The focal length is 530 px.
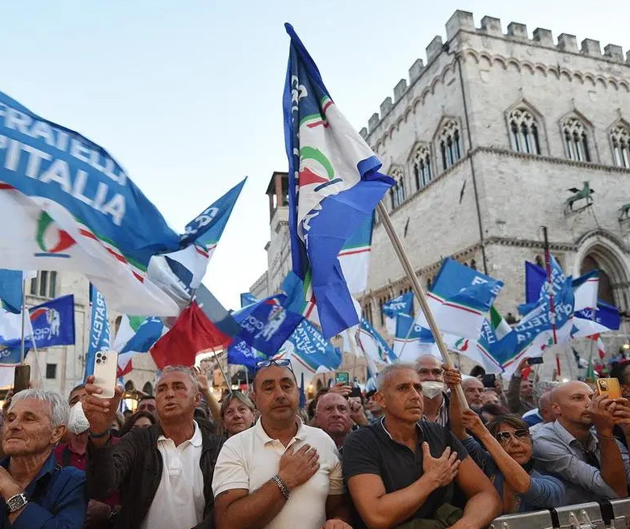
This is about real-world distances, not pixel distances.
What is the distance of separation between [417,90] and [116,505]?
1190 inches

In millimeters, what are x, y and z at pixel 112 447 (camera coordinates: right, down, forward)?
(-1110, 1005, 2946)

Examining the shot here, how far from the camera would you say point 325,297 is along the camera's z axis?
421cm

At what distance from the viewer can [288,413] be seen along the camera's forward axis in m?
3.10

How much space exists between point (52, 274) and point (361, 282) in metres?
21.9

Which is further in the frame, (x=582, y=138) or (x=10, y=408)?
(x=582, y=138)

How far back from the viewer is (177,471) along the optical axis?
10.5ft

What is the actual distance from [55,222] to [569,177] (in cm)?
2697

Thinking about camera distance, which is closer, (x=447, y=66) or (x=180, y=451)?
(x=180, y=451)

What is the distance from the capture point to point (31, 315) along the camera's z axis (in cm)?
984

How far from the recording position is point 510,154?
25743 mm

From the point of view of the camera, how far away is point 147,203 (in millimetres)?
4711

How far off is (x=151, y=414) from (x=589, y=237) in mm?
25034

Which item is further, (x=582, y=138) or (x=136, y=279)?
(x=582, y=138)

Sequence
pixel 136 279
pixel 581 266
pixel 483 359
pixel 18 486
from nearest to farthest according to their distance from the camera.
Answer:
pixel 18 486
pixel 136 279
pixel 483 359
pixel 581 266

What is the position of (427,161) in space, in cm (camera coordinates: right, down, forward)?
(630, -576, 2972)

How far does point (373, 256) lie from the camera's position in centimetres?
3413

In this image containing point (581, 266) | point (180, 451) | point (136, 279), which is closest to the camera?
point (180, 451)

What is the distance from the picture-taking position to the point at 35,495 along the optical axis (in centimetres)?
271

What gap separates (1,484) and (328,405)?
121 inches

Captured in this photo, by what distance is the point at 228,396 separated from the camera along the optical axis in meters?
5.72

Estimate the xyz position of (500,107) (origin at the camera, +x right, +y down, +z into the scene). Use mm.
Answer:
(9208, -7764, 26375)

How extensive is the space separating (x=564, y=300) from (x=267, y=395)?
33.7ft
